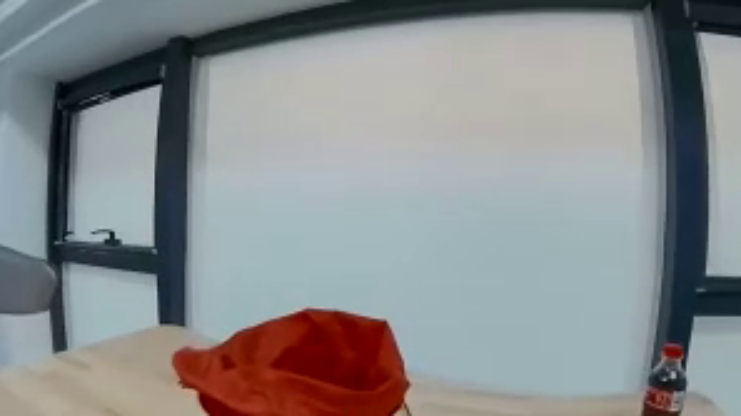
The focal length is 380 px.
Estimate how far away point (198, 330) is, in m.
1.43
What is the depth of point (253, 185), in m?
1.32
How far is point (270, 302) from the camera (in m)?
1.30
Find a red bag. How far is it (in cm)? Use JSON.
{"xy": [348, 349], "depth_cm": 35.0}
